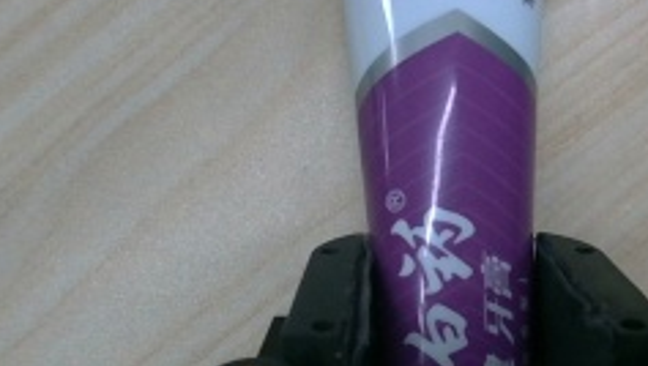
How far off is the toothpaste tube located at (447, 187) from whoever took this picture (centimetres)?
8.5

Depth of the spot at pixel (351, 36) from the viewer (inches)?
4.0

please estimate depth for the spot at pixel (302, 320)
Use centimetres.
7.3

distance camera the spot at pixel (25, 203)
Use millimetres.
127

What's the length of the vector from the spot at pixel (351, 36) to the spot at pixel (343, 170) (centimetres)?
2.9

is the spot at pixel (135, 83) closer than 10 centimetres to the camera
no

